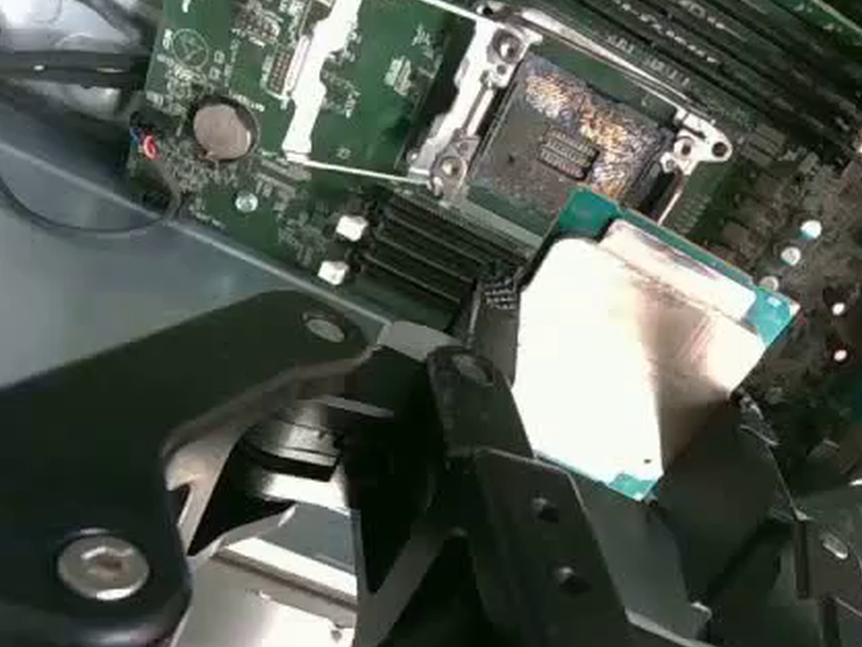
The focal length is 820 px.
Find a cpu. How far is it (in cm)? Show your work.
Position in the image: (630, 353)
Edges: (519, 295), (711, 403)
Size in the image = sqrt((711 - 519)^2 + (403 - 295)^2) = 220 px
Physical size ≈ 4.1 cm
Depth = focal length * physical size / size in the image = 820 * 4.1 / 220 = 15.3 cm
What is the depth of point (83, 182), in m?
0.30
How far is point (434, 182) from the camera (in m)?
0.30
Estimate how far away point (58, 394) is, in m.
0.07
